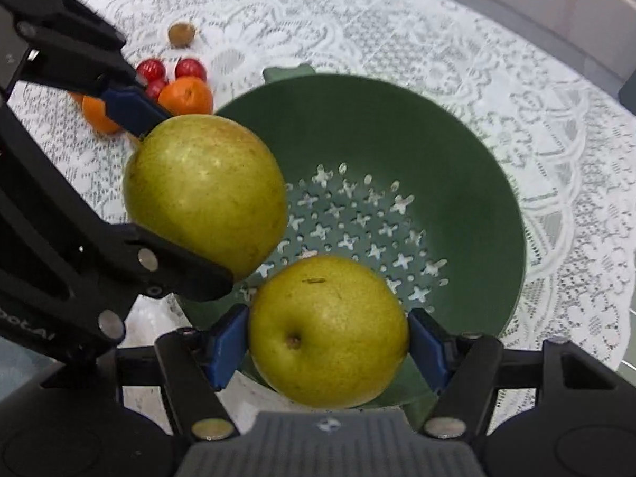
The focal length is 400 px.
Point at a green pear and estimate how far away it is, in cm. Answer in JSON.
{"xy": [328, 333], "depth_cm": 11.8}
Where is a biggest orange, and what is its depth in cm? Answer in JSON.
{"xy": [187, 95], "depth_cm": 28.2}
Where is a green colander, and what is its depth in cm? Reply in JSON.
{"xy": [393, 188], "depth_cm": 29.5}
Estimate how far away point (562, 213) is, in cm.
31.7
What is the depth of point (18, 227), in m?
0.07
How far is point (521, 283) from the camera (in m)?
0.19
